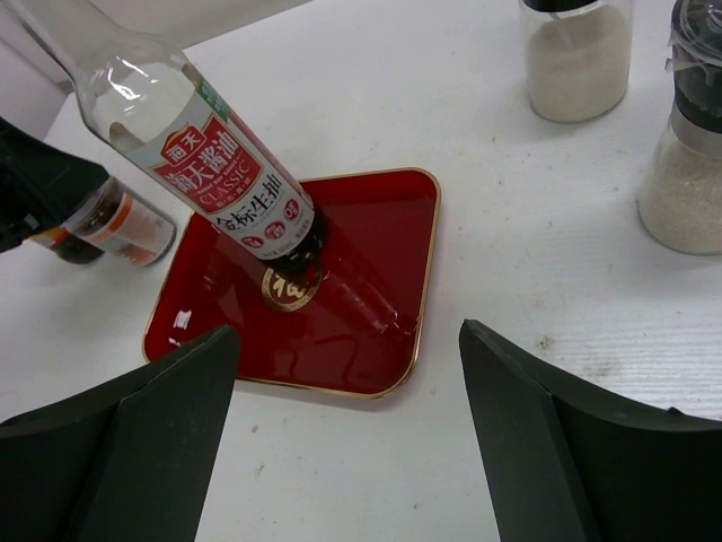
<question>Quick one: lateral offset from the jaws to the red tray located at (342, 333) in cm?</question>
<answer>Left 0.9 cm.</answer>
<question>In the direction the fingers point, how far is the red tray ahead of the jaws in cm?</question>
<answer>About 8.7 cm.</answer>
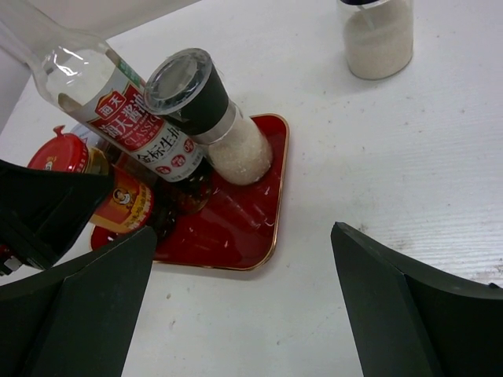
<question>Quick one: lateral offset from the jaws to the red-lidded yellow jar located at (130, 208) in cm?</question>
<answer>Left 10.8 cm.</answer>
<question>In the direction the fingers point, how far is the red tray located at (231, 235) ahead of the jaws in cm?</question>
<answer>About 8.5 cm.</answer>
